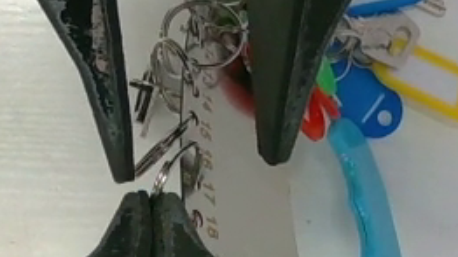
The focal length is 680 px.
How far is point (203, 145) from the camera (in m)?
0.17
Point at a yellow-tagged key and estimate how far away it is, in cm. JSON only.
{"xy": [432, 81], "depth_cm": 26.5}
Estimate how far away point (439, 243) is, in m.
0.26
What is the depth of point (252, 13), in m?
0.16
